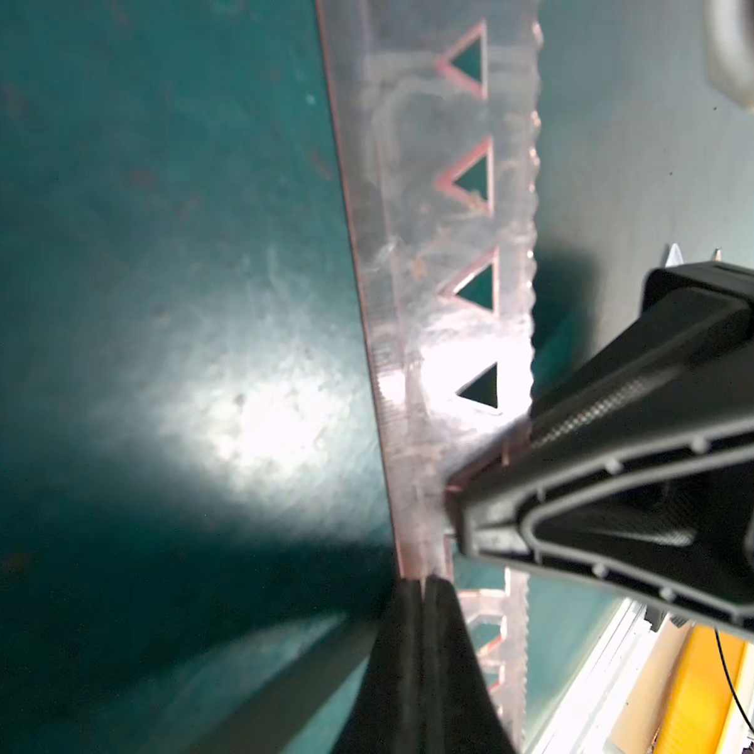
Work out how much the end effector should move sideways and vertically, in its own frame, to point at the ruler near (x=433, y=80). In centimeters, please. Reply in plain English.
To line the gripper up with the ruler near (x=433, y=80) in its own frame, it should move 0.1 cm to the right and 9.5 cm up.
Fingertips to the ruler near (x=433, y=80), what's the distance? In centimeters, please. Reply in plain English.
Straight-line range from the fingertips to the ruler near (x=433, y=80): 9.6 cm.
